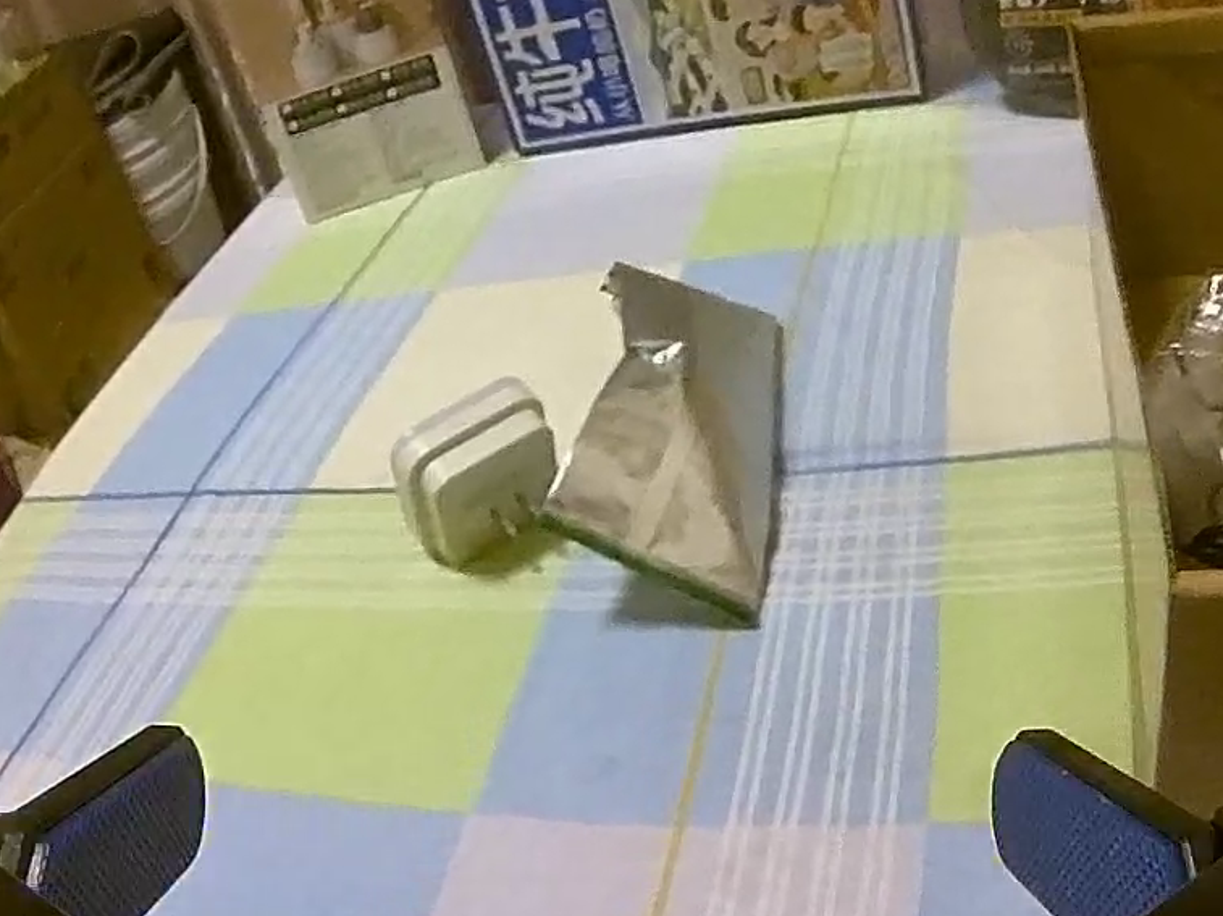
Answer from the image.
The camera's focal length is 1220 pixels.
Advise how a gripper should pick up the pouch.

Grip it gently across its body, since the thin material could crumple or tear.

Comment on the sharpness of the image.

The image is somewhat soft, with fine details smeared.

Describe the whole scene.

A white plug adapter and a silvery pouch sit next to each other on a surface covered with a plaid cloth in green, blue and cream. Printed packaging stands along the far edge, and there are cardboard boxes on either side. Two dark gripper fingers with blue pads reach in from the bottom corners.

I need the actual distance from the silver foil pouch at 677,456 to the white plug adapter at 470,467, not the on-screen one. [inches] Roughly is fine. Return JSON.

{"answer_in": 3}

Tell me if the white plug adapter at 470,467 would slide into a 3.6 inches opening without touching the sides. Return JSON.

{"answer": true}

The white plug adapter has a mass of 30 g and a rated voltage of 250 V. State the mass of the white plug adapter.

The white plug adapter has a mass of 30 g.

